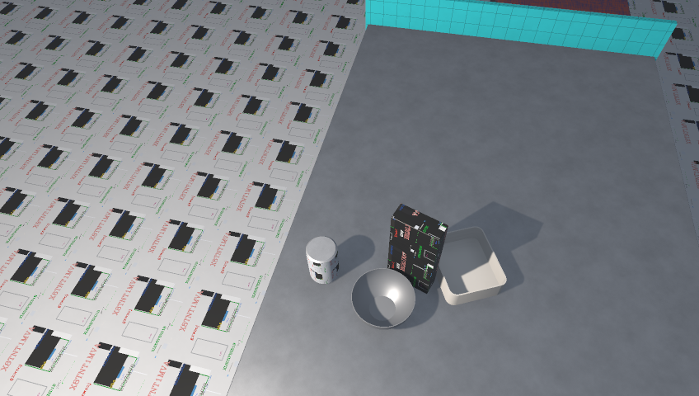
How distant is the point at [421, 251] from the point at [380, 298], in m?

0.192 m

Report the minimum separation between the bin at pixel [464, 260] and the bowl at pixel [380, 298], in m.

0.080 m

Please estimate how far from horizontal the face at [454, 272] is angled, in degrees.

0 degrees

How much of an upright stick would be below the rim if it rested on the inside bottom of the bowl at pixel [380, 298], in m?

0.062 m

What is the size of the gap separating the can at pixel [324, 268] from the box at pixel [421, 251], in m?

0.118 m

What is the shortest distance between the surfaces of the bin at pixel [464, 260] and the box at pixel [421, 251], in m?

0.008 m

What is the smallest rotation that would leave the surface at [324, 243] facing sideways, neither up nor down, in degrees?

90 degrees

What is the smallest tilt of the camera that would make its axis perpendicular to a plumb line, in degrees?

53 degrees

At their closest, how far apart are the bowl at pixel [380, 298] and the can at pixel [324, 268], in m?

0.063 m

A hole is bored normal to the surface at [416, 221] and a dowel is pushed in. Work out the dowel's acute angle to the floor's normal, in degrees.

0 degrees

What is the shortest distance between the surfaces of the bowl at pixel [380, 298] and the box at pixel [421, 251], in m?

0.015 m

